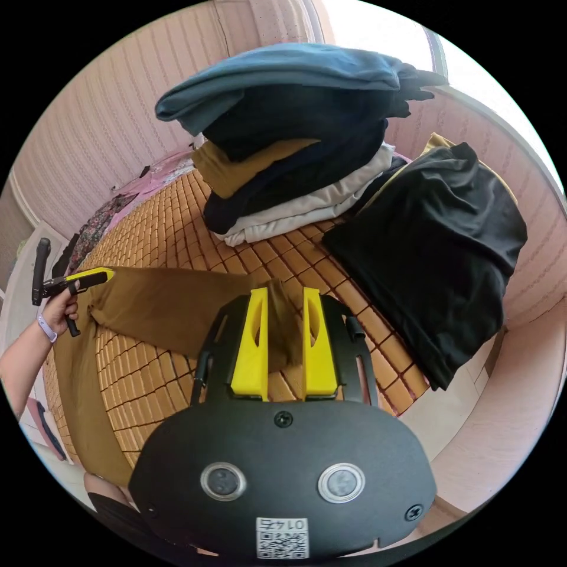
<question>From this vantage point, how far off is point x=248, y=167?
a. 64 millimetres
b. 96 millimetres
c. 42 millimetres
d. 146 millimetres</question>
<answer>d.</answer>
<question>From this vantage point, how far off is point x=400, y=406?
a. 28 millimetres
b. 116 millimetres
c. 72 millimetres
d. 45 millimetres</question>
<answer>b.</answer>
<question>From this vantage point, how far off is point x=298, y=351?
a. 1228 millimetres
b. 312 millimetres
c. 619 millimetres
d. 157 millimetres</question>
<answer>d.</answer>
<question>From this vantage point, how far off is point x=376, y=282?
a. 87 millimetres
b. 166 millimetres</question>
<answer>b.</answer>
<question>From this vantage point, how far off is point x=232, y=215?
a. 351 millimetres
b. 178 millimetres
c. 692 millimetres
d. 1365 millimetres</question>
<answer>b.</answer>
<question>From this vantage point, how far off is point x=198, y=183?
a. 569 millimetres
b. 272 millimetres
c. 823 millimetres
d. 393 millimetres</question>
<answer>d.</answer>
